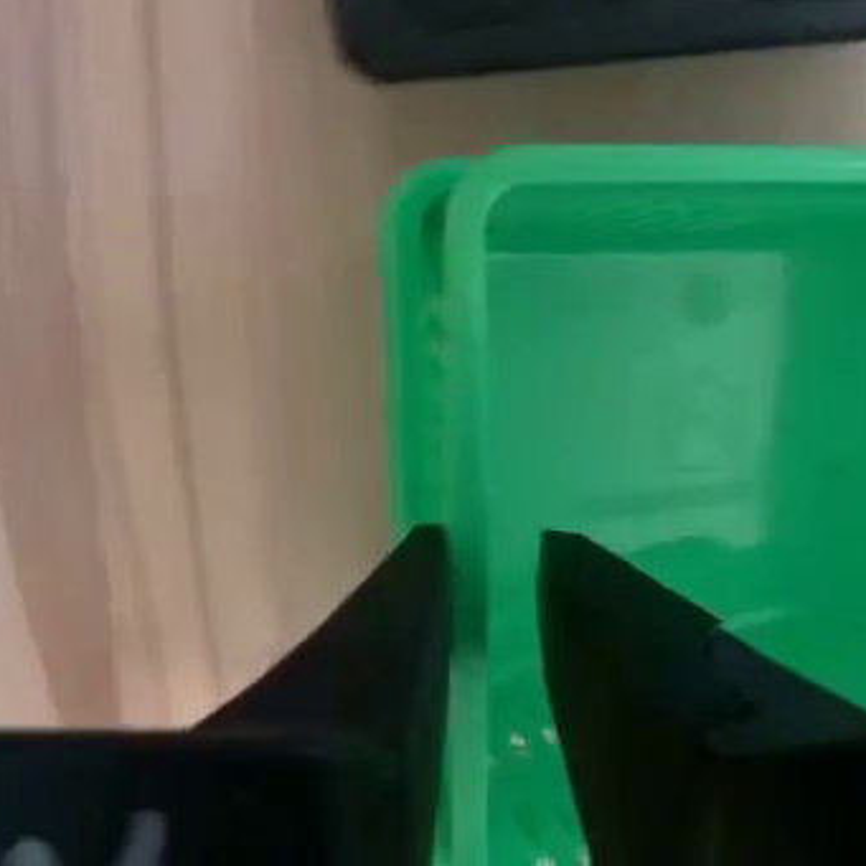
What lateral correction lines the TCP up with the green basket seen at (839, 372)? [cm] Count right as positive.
+10
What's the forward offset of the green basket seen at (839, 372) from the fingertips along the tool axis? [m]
0.11
